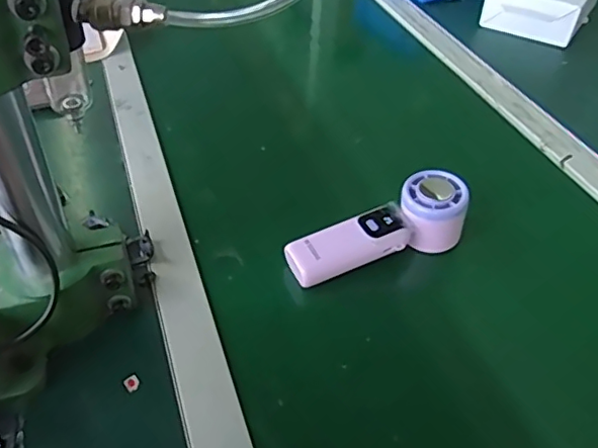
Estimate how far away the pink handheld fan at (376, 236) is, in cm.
51.2
